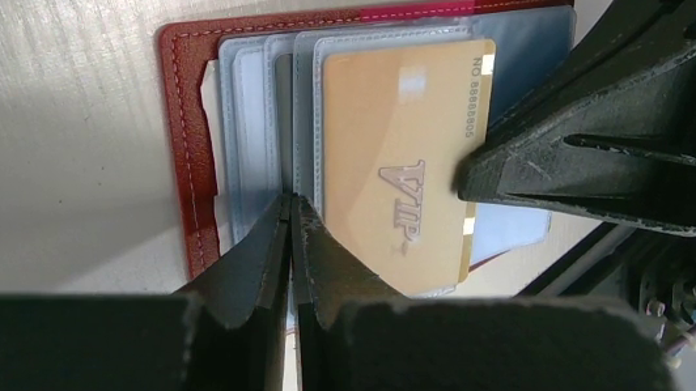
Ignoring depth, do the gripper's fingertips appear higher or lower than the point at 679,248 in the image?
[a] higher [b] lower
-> a
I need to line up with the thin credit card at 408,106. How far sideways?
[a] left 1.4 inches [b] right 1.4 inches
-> b
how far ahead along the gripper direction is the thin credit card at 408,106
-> 0.8 inches
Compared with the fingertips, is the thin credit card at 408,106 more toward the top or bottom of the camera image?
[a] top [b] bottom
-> a
